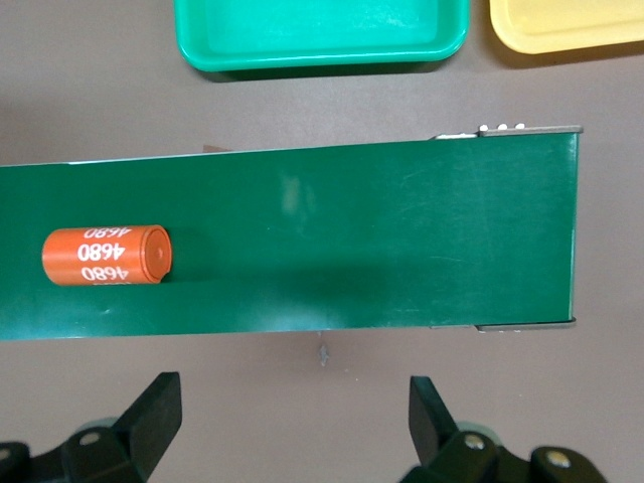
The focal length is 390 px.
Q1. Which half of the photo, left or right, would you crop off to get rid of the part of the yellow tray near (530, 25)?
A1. right

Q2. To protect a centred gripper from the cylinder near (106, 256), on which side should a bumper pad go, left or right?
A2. left

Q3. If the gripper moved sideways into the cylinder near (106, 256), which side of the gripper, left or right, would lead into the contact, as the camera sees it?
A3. left

